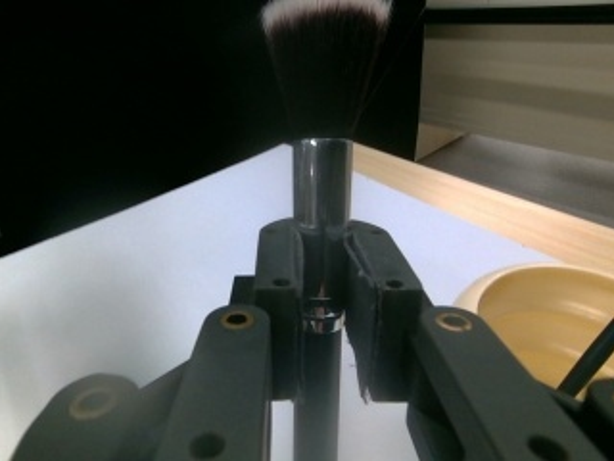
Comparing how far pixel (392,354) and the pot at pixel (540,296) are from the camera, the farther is the pot at pixel (540,296).
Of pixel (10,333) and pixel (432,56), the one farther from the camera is pixel (432,56).
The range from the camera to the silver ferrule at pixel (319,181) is 83 millimeters.
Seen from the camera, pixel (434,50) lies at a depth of 1613 millimeters.
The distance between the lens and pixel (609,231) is 412 millimeters.
